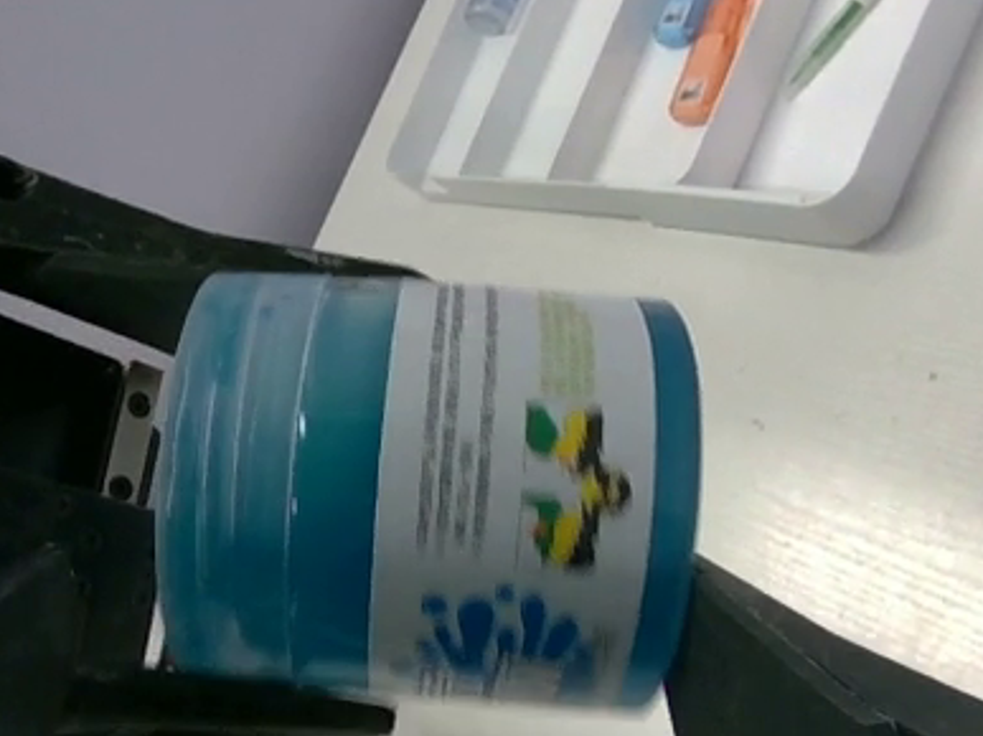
- how far is the bottle at [425, 488] off the gripper centerline, left or right? In centimeters, please.
= right: 0.9
- How far does the camera sit from the bottle at [425, 488]? In centimeters, please. Digits only.
= 12.2
